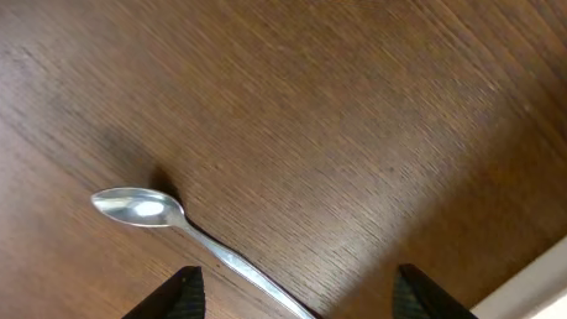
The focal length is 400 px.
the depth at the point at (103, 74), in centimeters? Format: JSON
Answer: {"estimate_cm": 17.4}
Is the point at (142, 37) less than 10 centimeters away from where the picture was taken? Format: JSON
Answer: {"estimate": false}
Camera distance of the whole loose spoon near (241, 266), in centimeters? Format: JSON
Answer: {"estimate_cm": 21.1}
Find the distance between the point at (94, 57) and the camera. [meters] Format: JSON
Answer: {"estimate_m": 0.170}
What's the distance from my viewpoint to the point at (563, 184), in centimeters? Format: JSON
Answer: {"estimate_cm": 15.8}
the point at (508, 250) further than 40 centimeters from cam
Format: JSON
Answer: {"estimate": false}
